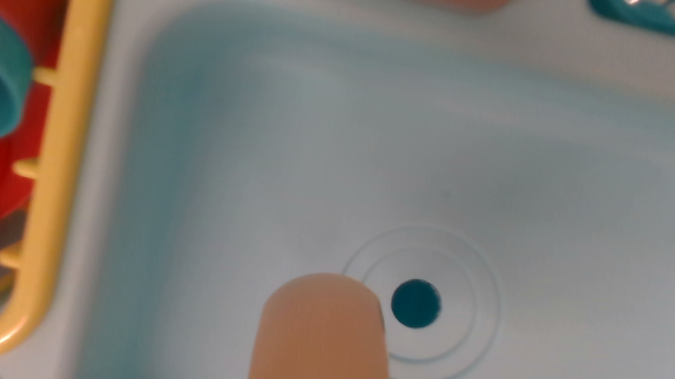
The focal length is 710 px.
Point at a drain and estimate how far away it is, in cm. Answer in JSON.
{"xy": [416, 303], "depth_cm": 25.9}
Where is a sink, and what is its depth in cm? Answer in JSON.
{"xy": [176, 121], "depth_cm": 23.0}
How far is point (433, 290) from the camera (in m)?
0.258
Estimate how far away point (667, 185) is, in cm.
25.0
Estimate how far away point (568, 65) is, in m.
0.186
